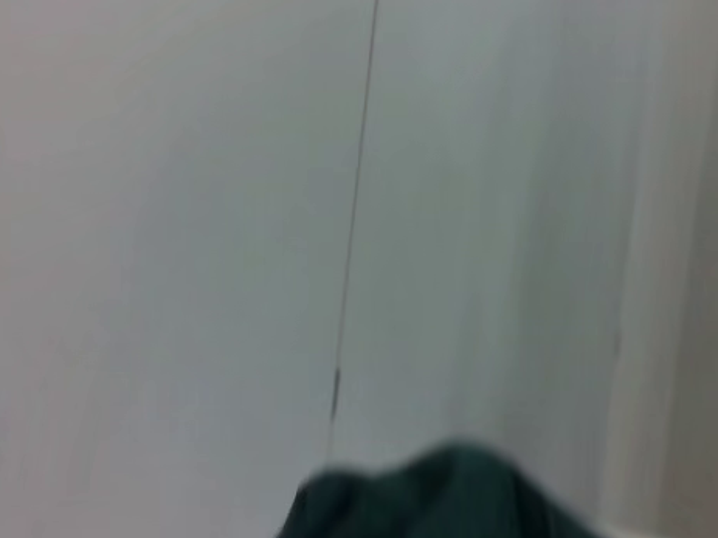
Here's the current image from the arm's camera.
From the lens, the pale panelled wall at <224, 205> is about 64cm away.
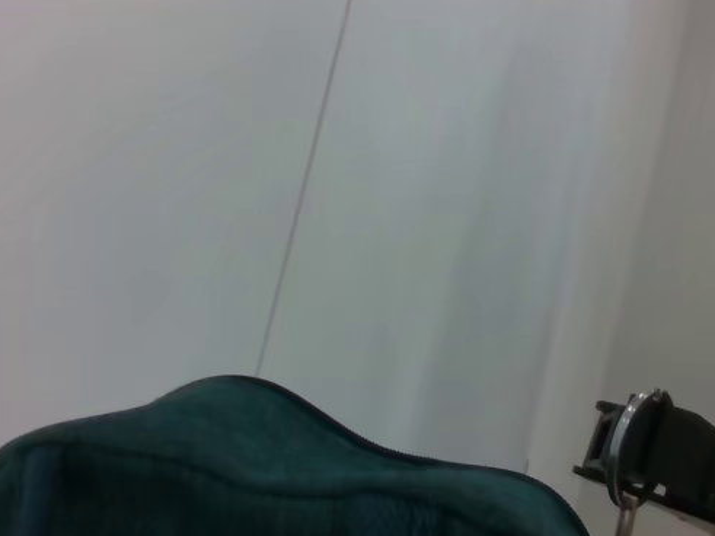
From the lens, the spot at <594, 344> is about 137cm away.
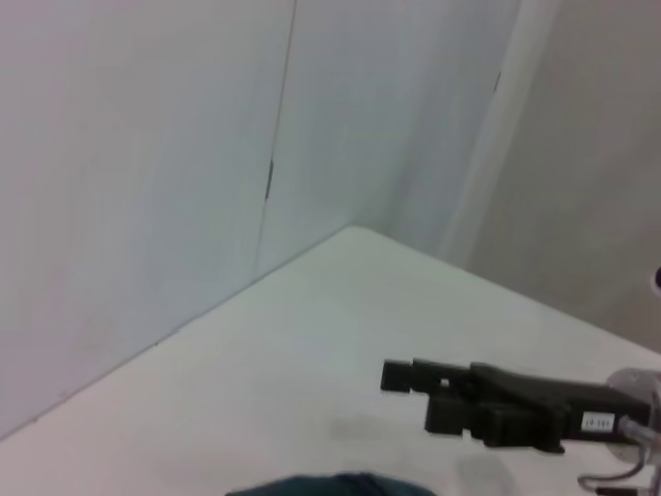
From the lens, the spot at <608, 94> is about 123cm away.
